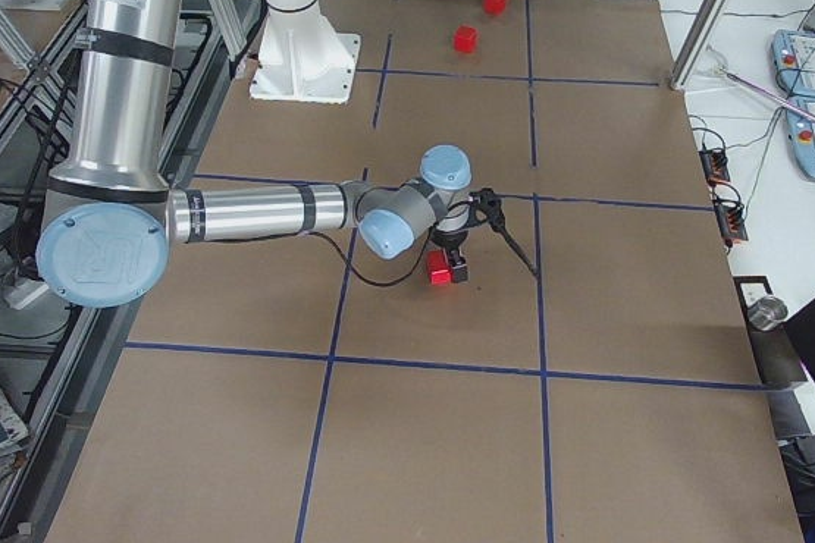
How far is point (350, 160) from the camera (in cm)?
130.3
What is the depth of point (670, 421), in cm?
95.7
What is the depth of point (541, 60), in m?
1.507
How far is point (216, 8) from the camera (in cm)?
132.2
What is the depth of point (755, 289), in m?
1.141
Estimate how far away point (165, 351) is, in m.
1.030
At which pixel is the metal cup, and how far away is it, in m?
(767, 313), 1.085 m
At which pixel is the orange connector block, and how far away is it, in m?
(714, 159), 1.387 m
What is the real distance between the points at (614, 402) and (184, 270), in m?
0.887
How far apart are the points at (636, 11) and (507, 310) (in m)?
1.077
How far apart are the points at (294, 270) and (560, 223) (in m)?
0.581
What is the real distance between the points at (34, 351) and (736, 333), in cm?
204.7
